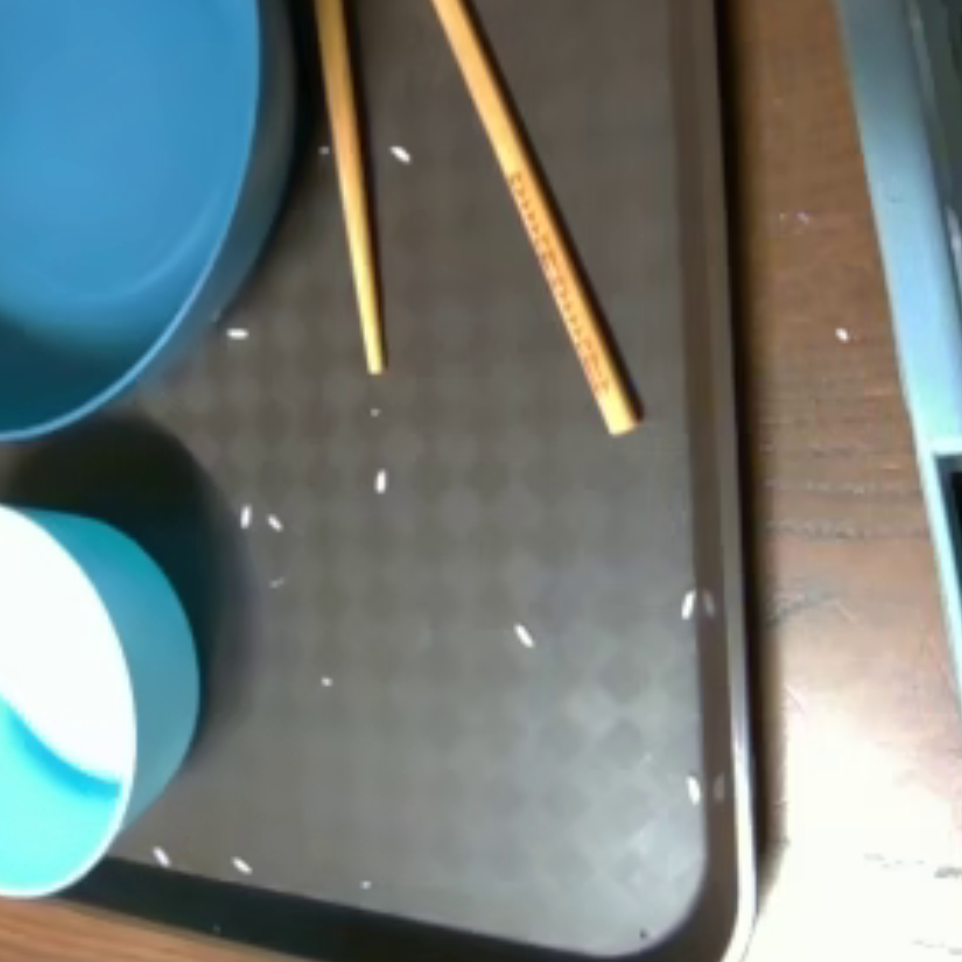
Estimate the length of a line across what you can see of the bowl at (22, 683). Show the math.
Physical size ~ 11.5 cm
Opposite edges: (26, 512), (26, 897)
Size in the image = 897 - 512 = 385 px
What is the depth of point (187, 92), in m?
0.347
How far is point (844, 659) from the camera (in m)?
0.268
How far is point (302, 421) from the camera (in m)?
0.336
